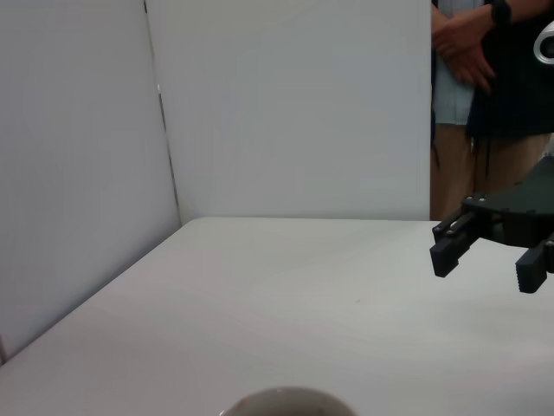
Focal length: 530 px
As for point (26, 25) and point (168, 48), the farther away is point (168, 48).
The depth of point (336, 256) is 66.7 centimetres.
Between point (74, 198) and point (374, 206), the one that lies farther from the camera is point (374, 206).
The straight-line distance between point (374, 206) and point (26, 25) is 51.2 centimetres.
From point (74, 198) to point (222, 20) it is 33.6 centimetres.
The distance of point (399, 42) from point (336, 256) is about 29.5 centimetres.
The depth of point (399, 42) is 70.0 centimetres.
Point (222, 20) is at a depth of 75.8 centimetres.
